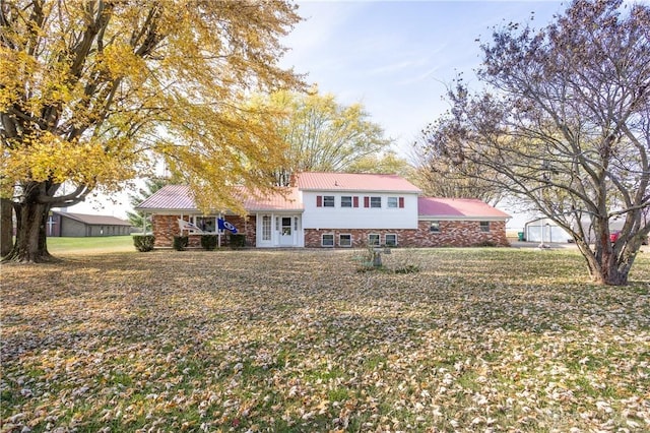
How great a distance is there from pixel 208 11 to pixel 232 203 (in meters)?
6.60

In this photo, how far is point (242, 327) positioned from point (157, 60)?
411 inches

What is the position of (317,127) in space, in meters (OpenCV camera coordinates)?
(-0.67, -7.79, 30.59)

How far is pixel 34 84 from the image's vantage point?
9.09m

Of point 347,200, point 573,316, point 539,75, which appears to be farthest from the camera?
point 347,200

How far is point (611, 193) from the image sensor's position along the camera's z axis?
28.2 ft

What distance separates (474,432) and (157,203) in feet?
71.9

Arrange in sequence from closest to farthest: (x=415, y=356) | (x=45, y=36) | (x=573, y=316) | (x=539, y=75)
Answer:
(x=415, y=356)
(x=573, y=316)
(x=539, y=75)
(x=45, y=36)

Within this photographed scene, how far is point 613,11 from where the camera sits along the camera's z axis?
6.34 m

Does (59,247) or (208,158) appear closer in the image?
(208,158)

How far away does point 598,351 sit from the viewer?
4.07 meters

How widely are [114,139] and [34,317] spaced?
653 cm

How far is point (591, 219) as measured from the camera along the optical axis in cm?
838

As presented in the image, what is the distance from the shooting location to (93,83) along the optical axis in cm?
1105

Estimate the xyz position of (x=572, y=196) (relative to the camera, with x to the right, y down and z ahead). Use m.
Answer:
(6.33, -0.51, 8.94)

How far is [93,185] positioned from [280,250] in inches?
413

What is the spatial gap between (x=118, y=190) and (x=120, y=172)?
9.41ft

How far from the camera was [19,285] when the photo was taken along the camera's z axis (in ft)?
27.8

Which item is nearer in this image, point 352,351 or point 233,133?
point 352,351

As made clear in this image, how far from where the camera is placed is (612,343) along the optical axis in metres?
4.30

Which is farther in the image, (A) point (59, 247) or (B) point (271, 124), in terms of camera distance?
(A) point (59, 247)

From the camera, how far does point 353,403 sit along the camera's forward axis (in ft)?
10.4

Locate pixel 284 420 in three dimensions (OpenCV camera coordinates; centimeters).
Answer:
(-34, 171, 293)
